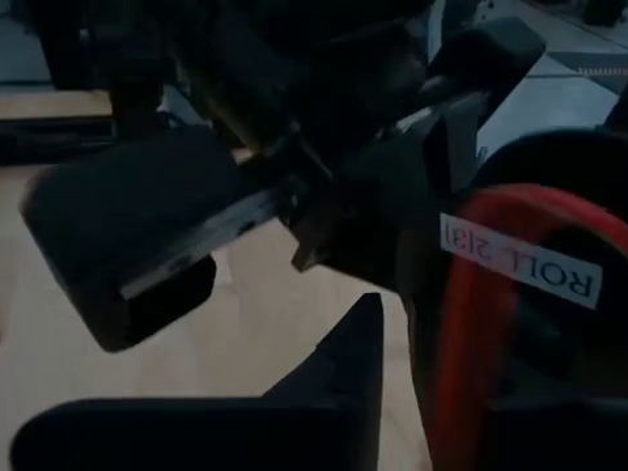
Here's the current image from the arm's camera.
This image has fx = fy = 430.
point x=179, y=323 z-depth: 14.3 inches
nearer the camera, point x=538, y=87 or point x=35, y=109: Point x=35, y=109
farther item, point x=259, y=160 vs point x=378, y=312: Point x=259, y=160
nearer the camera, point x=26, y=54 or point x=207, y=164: Point x=207, y=164
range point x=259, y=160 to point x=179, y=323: 11.0 inches
